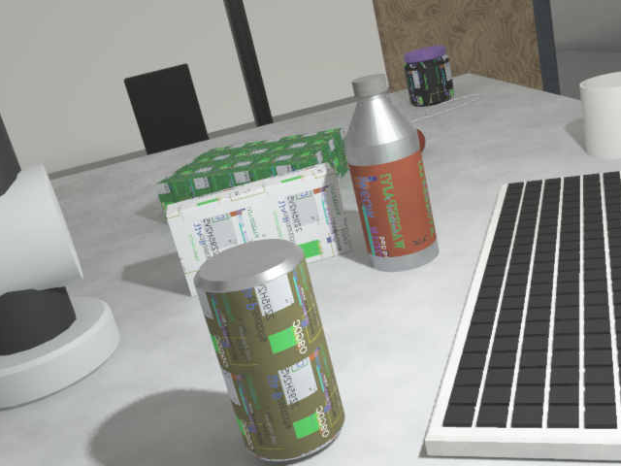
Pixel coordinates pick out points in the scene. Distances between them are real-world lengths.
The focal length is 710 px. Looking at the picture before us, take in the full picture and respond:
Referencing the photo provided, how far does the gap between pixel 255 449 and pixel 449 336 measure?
0.564 ft

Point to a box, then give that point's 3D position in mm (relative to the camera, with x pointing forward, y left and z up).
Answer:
[262, 216], at (698, 47, 17)

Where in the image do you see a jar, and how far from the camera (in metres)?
[428,76], 1.295 metres

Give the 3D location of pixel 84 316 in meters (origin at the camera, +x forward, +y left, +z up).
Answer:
(0.633, 0.198, -0.073)

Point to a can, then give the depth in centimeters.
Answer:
(271, 349), 39.9 centimeters

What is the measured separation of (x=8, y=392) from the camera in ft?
1.868

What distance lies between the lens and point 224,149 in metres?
1.068

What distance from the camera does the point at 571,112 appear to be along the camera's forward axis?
41.04 inches

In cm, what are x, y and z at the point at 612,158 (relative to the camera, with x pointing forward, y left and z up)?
(80.5, -34.6, 8.5)

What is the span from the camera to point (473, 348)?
18.37 inches

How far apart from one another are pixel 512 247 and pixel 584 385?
8.56 inches

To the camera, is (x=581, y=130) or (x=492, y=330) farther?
(x=581, y=130)

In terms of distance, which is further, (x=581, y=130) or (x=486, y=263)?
(x=581, y=130)

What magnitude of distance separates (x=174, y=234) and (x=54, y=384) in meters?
0.180

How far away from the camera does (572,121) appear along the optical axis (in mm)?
991

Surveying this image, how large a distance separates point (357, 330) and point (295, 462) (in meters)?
0.157

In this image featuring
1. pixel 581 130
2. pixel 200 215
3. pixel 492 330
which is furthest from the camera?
pixel 581 130

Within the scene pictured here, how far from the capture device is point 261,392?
1.341 ft

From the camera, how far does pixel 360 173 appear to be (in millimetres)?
629

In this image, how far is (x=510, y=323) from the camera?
0.484 metres
